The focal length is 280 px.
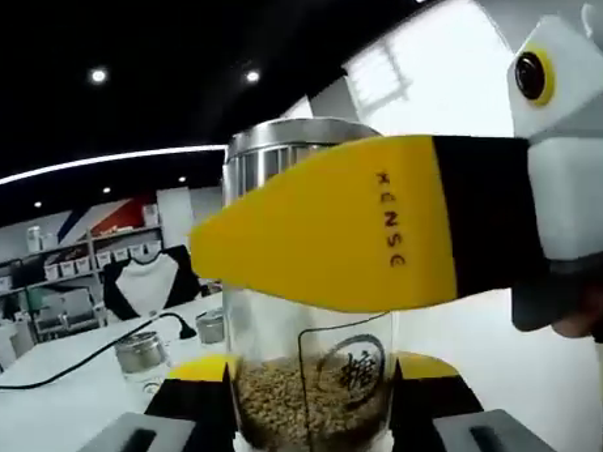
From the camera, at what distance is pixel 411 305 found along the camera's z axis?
1.37 inches

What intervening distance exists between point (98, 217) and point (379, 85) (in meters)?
4.946

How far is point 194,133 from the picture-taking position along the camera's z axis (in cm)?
398.7

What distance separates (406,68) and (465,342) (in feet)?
8.982

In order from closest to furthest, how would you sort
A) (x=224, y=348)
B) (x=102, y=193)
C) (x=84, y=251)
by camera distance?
(x=224, y=348) → (x=84, y=251) → (x=102, y=193)

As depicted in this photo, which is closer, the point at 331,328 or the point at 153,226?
the point at 331,328

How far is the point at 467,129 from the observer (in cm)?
192.3

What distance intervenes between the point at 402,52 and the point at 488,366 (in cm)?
286.6

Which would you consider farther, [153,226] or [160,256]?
[153,226]

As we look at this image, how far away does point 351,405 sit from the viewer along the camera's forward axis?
6.9 centimetres

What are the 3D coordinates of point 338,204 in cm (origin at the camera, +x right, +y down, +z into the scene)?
(0.5, -0.3, 3.8)

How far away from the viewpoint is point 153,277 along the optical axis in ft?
3.527

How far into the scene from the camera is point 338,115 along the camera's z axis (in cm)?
294.4

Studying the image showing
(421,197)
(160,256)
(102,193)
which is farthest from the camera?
(102,193)

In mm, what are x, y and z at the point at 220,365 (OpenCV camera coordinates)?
(-32, 54, 95)

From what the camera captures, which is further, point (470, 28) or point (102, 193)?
point (102, 193)

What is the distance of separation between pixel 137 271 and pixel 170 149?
2908mm

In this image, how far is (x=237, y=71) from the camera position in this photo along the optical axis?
9.306 ft

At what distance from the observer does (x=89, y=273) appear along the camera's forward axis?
140.24 inches

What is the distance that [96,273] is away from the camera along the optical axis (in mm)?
3614

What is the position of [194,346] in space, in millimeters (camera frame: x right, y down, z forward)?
(-188, 207, 419)

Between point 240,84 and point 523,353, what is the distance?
3.652 meters

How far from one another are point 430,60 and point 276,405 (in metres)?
2.772
